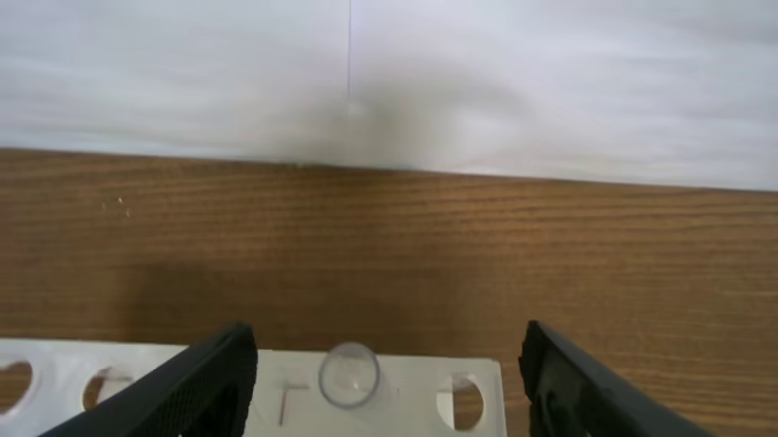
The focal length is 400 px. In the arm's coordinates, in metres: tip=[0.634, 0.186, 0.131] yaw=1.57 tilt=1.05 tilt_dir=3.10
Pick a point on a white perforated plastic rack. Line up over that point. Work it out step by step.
White perforated plastic rack: at (409, 408)
Going straight down, the gripper lands at: (376, 379)
Offset right in the picture ≈ 0.011 m
Offset up in the picture ≈ -0.008 m
Picture right, in the arm's axes = (cos(yaw), sin(yaw)) = (cos(1.57), sin(1.57)) = (0.001, 1.000)
Picture up, in the arm's axes = (-sin(yaw), cos(yaw)) = (-1.000, 0.001)
Move = offset right * picture right + offset up * picture up = 0.011 * (0.001, 1.000) + (-0.008) * (-1.000, 0.001) = (0.008, 0.011) m
New position = tip + move = (0.634, 0.186) + (0.008, 0.011) = (0.642, 0.197) m
Distance to move = sqrt(0.008^2 + 0.011^2) = 0.014 m
Lined up before the move (within 0.02 m)? 0.014 < 0.02, so yes
